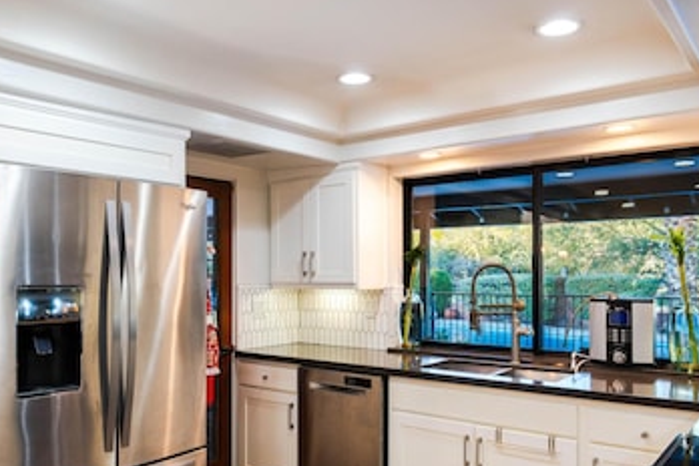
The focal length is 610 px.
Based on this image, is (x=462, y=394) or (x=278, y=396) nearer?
(x=462, y=394)

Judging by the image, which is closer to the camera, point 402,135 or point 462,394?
point 462,394

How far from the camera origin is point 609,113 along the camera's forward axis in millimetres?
2986

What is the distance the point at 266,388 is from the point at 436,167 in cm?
182

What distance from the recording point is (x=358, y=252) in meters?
3.89

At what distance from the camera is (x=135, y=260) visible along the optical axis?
8.26 feet

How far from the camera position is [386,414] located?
131 inches

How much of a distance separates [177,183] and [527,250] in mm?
2091

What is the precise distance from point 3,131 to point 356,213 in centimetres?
210

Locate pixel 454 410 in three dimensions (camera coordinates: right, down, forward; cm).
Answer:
(54, 92, 310)

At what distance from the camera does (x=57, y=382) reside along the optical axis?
2.29 m

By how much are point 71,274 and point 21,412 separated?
534 millimetres

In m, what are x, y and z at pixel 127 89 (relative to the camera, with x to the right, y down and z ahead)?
(-1.00, -0.64, 2.76)

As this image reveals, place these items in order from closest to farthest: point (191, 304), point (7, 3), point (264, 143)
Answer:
point (7, 3) < point (191, 304) < point (264, 143)

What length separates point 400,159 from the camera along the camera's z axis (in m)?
3.87

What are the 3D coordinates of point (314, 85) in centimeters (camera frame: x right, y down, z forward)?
(-20, -80, 342)

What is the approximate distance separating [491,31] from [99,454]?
240 centimetres

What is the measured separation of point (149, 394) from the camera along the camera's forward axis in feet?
8.33

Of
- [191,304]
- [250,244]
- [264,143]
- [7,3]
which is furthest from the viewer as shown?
[250,244]

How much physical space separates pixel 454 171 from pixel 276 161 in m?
1.18

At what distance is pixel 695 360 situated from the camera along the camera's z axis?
3025mm

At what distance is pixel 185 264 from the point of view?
273cm
